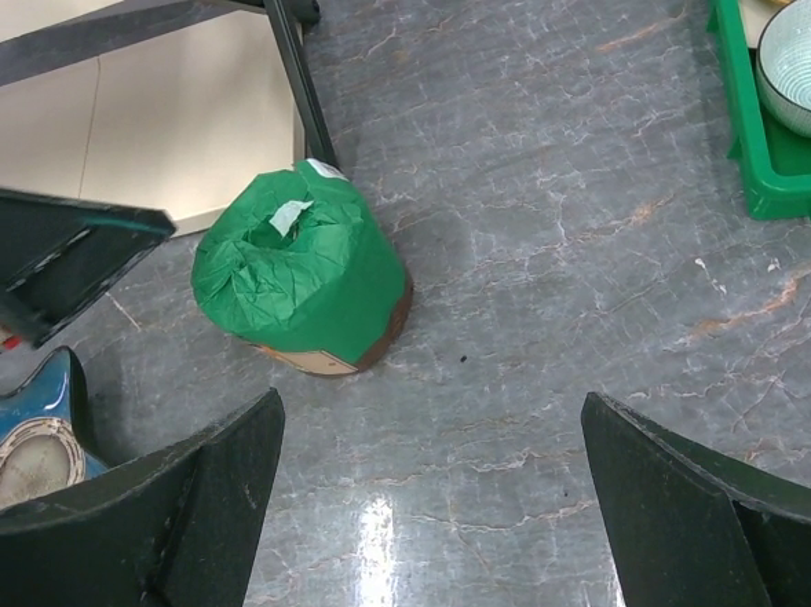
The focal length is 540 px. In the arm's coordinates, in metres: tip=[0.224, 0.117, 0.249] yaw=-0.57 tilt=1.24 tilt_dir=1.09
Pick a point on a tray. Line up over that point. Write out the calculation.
Tray: at (806, 161)
Spot straight below the gripper: (522, 482)
Gap right in the picture: about 0.221 m
Gap up in the picture: about 0.217 m
Picture right, in the arm's axes = (cos(yaw), sin(yaw)) = (cos(-0.57), sin(-0.57)) = (0.842, -0.540)
Picture up, in the arm's axes = (-sin(yaw), cos(yaw)) = (0.540, 0.842)
Move = gap right * picture right + gap up * picture up = 0.221 * (0.842, -0.540) + 0.217 * (0.540, 0.842) = (0.303, 0.063) m
Target = tip + move = (0.224, 0.117) + (0.303, 0.063) = (0.527, 0.180) m
Distance to move = sqrt(0.303^2 + 0.063^2) = 0.309 m
Lined up to begin with (within 0.02 m)? 0.309 >= 0.02, so no
